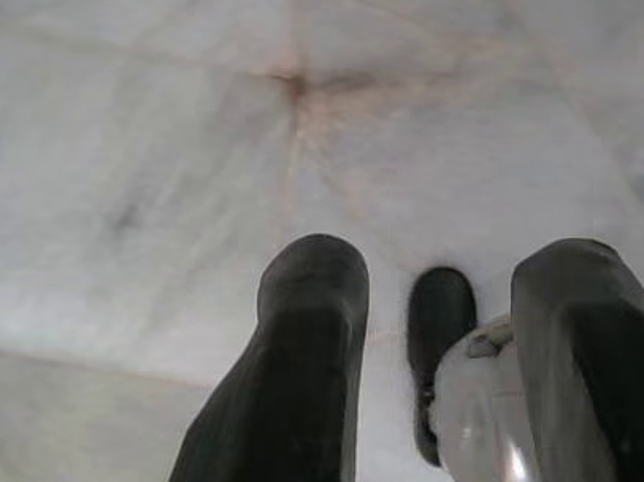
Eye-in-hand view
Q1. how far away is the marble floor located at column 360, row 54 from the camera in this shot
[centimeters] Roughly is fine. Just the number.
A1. 61

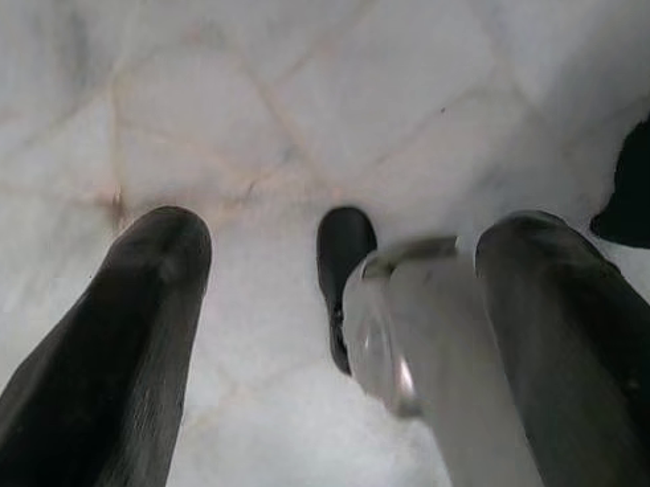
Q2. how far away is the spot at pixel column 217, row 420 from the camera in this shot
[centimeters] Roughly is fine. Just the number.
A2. 63

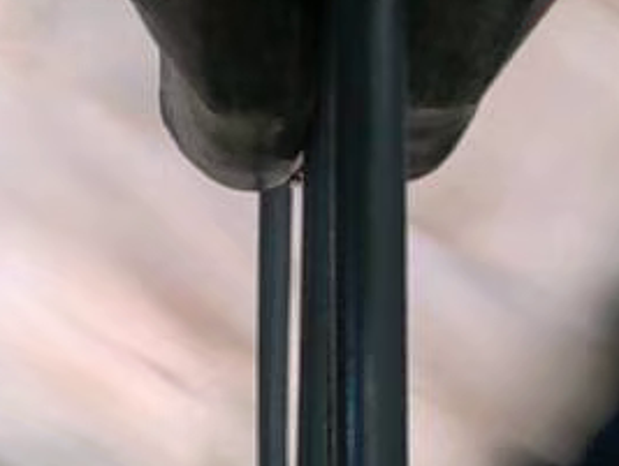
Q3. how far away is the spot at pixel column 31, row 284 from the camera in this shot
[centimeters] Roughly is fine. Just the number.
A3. 75

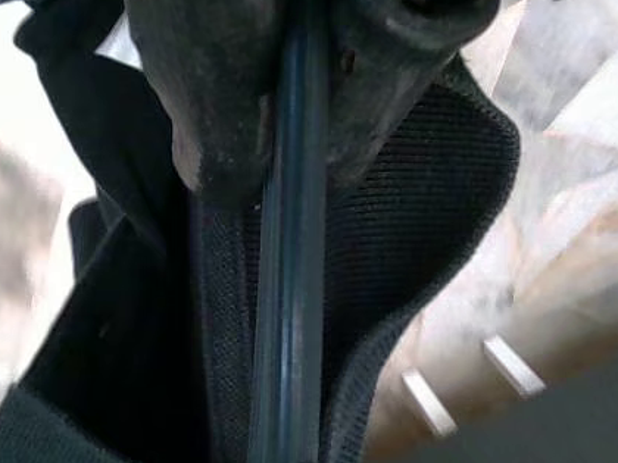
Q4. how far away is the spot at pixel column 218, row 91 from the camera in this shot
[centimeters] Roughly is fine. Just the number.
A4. 6

